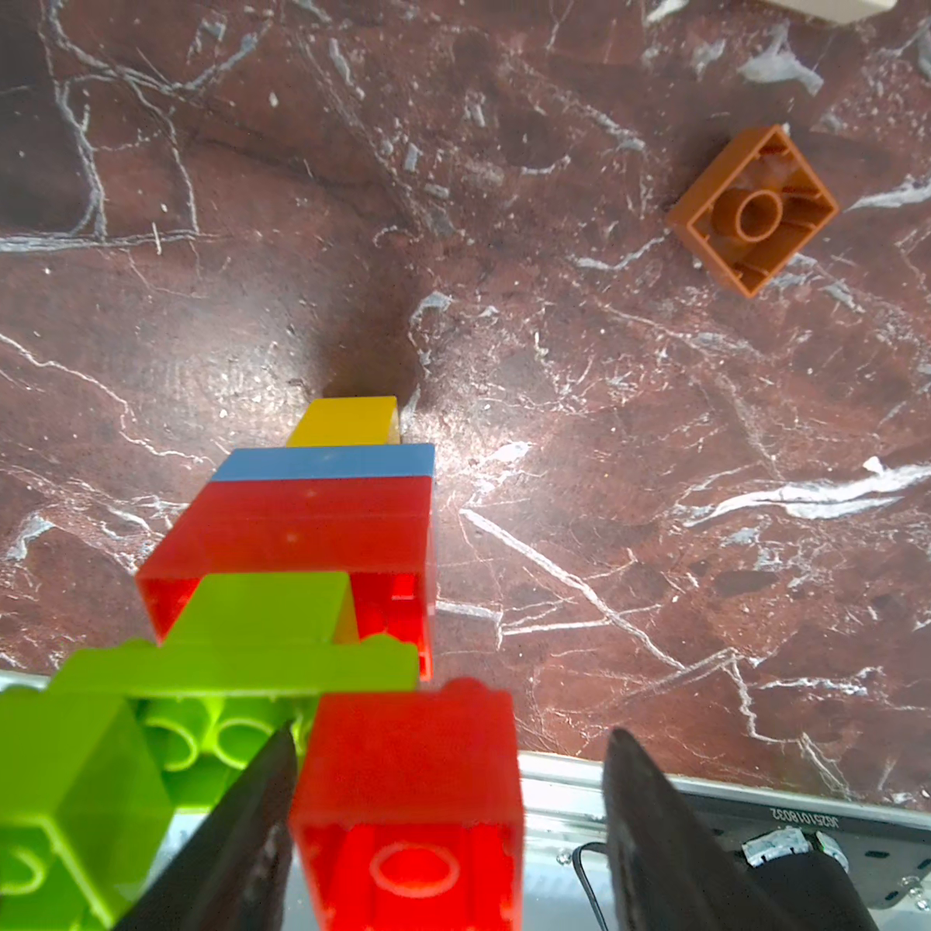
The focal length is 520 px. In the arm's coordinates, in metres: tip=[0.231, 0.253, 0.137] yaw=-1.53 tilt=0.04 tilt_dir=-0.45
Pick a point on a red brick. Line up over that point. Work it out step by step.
Red brick: at (408, 798)
Spot straight below the gripper: (451, 756)
Offset right in the image ≈ -0.006 m
Offset up in the image ≈ 0.014 m, ignoring height (the point only appears below the landing spot because of the viewpoint)
Image right, in the arm's axes = (cos(yaw), sin(yaw)) = (cos(-1.53), sin(-1.53)) = (0.041, -0.999)
Image up, in the arm's axes = (-sin(yaw), cos(yaw)) = (0.999, 0.041)
Move = offset right × image right + offset up × image up = -0.006 × (0.041, -0.999) + 0.014 × (0.999, 0.041) = (0.014, 0.007) m
Target = tip + move = (0.231, 0.253) + (0.014, 0.007) = (0.245, 0.260) m
Length of the move = √(0.014² + 0.007²) = 0.016 m
Lined up before the move (within 0.02 m)? 0.016 < 0.02, so yes
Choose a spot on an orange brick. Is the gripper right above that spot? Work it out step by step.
Orange brick: at (755, 209)
Spot straight below the gripper: (451, 756)
Offset right in the image ≈ 0.094 m
Offset up in the image ≈ 0.084 m
Image right, in the arm's axes = (cos(yaw), sin(yaw)) = (cos(-1.53), sin(-1.53)) = (0.041, -0.999)
Image up, in the arm's axes = (-sin(yaw), cos(yaw)) = (0.999, 0.041)
Move = offset right × image right + offset up × image up = 0.094 × (0.041, -0.999) + 0.084 × (0.999, 0.041) = (0.088, -0.090) m
Target = tip + move = (0.231, 0.253) + (0.088, -0.090) = (0.319, 0.163) m
Length of the move = √(0.088² + (-0.090)²) = 0.126 m
Lined up (within 0.02 m)? 0.126 ≥ 0.02, so no
